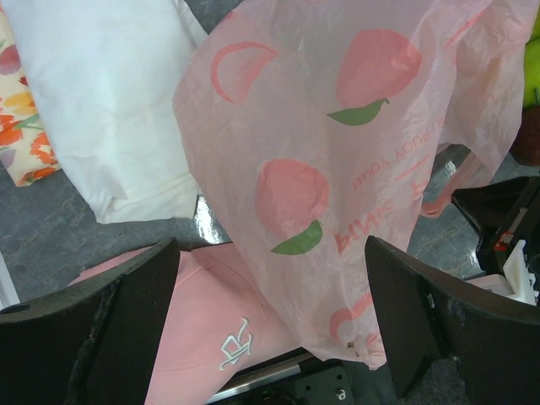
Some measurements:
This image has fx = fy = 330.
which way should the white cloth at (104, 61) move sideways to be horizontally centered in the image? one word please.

Right.

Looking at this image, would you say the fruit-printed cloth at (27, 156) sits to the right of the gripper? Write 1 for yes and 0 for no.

0

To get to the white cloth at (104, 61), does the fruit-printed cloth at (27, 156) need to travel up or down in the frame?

Up.

